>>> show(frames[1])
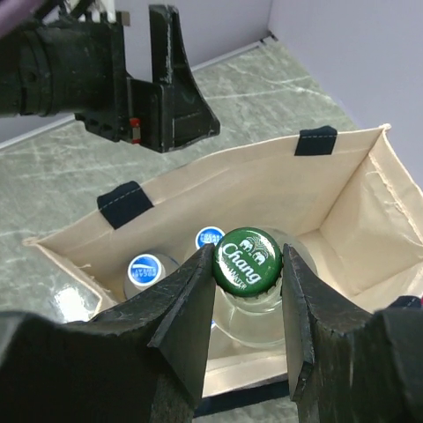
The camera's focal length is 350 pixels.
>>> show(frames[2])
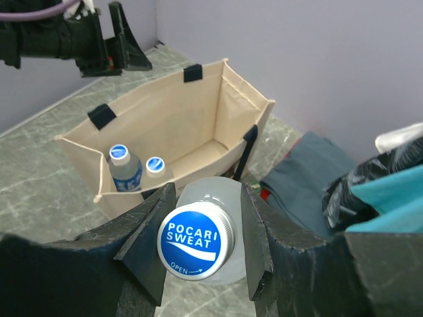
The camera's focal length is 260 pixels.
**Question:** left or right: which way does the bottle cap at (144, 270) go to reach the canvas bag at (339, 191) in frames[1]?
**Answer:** right

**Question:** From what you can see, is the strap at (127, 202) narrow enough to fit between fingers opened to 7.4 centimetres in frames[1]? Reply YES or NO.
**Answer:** YES

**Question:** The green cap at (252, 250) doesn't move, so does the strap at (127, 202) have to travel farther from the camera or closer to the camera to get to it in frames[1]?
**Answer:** closer

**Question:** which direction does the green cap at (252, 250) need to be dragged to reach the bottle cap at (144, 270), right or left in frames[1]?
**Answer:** left

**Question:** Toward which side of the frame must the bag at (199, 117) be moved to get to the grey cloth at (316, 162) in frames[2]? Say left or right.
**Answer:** right

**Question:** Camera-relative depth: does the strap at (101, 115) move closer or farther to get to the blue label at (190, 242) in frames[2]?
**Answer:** closer

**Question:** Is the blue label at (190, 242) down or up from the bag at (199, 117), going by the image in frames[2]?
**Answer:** down

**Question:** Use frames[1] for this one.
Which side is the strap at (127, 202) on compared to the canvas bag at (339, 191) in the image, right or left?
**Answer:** left

